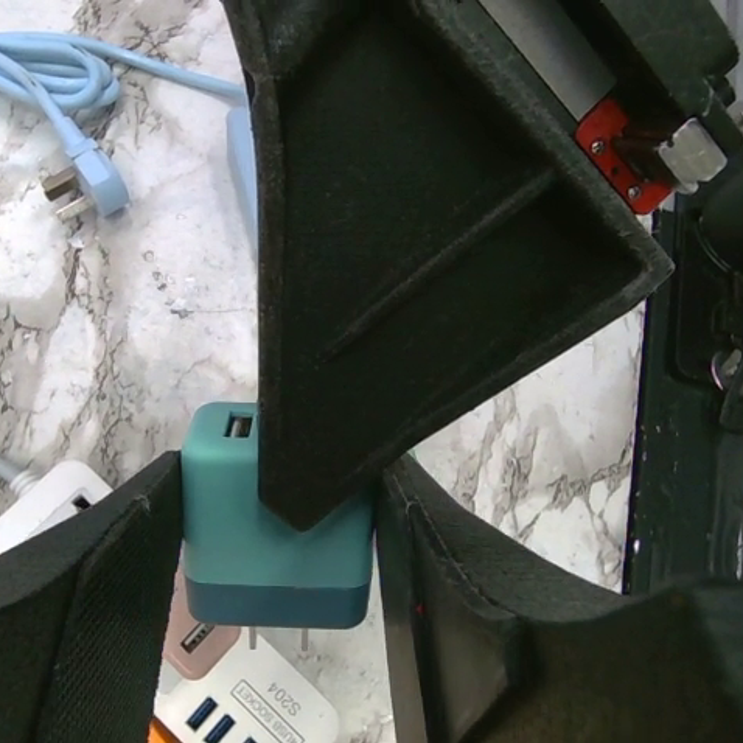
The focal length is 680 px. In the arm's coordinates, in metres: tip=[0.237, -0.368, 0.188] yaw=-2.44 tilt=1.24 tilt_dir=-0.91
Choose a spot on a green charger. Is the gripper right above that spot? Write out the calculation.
Green charger: pixel (275, 575)
Where the gripper would land: (279, 464)
Gap right in the image ≈ 0.000 m
Gap up in the image ≈ -0.023 m
Image right, in the arm's axes = (cos(yaw), sin(yaw)) = (cos(-2.44), sin(-2.44)) = (-0.764, -0.645)
Image up, in the arm's axes = (-sin(yaw), cos(yaw)) = (0.645, -0.764)
Move = gap right * image right + gap up * image up = 0.000 * (-0.764, -0.645) + (-0.023) * (0.645, -0.764) = (-0.015, 0.018) m
Goal = tip + move = (0.237, -0.368) + (-0.015, 0.018) = (0.222, -0.350) m
Distance to move = sqrt((-0.015)^2 + 0.018^2) = 0.023 m
Lined up (within 0.02 m)? 0.023 >= 0.02, so no
